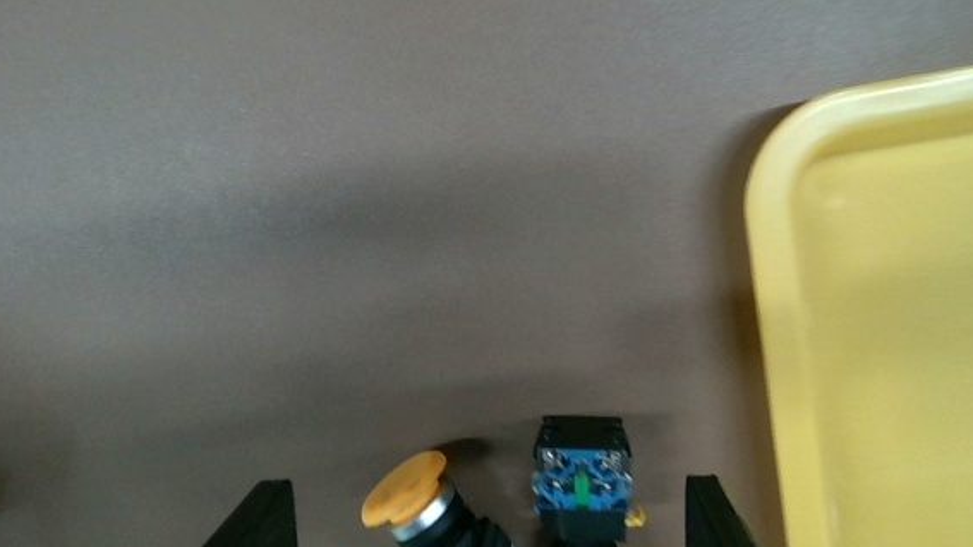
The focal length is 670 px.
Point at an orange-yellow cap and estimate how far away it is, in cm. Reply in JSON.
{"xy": [410, 486], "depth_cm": 25.1}
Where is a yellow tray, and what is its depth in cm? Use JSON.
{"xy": [913, 203], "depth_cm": 23.9}
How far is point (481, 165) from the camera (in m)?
0.252
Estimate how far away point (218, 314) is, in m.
0.273
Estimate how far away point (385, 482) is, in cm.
26.6
